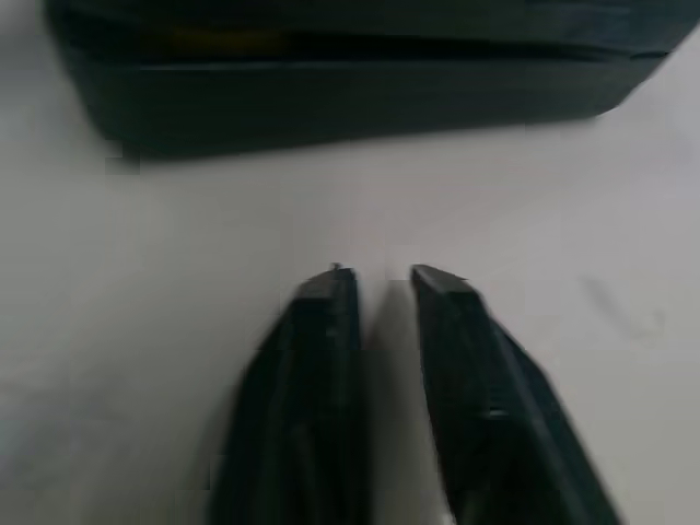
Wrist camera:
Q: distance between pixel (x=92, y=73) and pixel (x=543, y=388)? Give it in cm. 9.5 centimetres.
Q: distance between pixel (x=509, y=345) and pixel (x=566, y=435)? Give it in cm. 1.4 centimetres.
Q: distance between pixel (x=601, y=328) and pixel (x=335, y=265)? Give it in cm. 7.5 centimetres.
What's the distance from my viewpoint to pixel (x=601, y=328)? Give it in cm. 11.6 centimetres.
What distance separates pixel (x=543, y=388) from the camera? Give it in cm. 6.1 centimetres.
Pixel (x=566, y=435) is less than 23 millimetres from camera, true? No.
